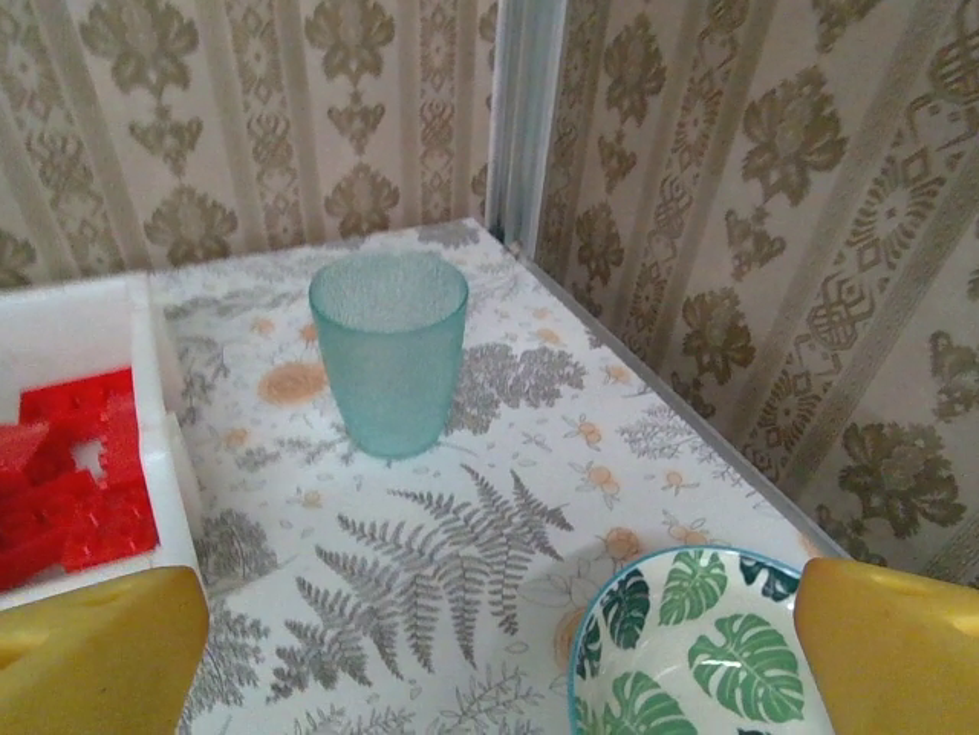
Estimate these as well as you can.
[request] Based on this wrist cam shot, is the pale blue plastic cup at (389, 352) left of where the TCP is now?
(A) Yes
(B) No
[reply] A
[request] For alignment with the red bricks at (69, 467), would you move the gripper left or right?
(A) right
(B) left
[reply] B
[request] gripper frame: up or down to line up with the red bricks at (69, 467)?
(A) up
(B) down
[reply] B
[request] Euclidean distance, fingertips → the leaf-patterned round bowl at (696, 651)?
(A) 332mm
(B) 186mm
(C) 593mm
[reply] B
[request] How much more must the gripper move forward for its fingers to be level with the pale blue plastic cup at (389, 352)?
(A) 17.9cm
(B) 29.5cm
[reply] A
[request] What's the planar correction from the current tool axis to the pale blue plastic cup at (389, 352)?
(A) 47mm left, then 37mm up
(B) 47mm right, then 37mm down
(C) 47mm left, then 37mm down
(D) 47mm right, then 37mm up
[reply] C
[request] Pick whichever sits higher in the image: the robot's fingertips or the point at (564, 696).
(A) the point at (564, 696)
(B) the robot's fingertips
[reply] B
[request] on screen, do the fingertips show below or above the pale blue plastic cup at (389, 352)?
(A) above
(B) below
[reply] B
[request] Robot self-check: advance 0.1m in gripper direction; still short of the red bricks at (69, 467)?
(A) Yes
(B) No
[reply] A
